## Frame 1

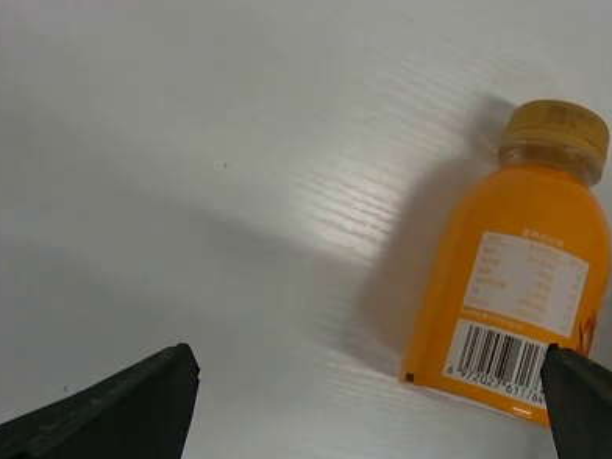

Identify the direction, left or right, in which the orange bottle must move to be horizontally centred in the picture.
left
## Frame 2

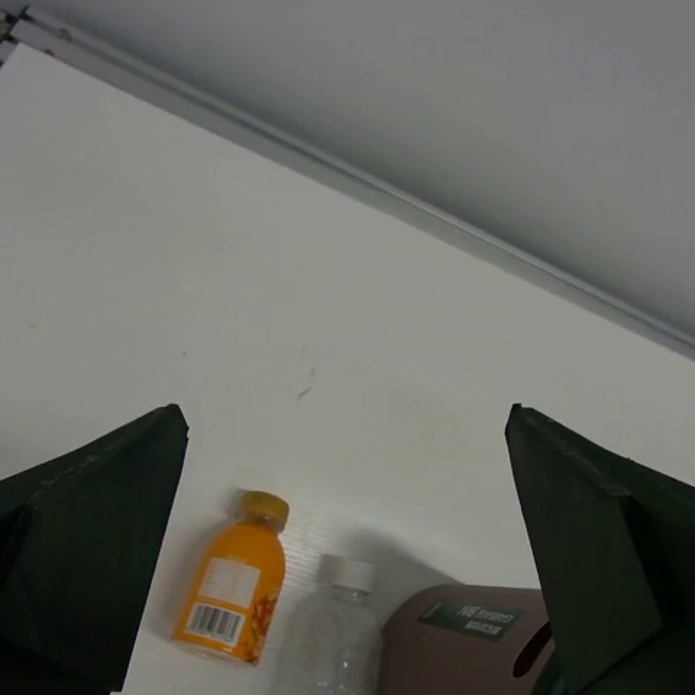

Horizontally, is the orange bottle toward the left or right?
left
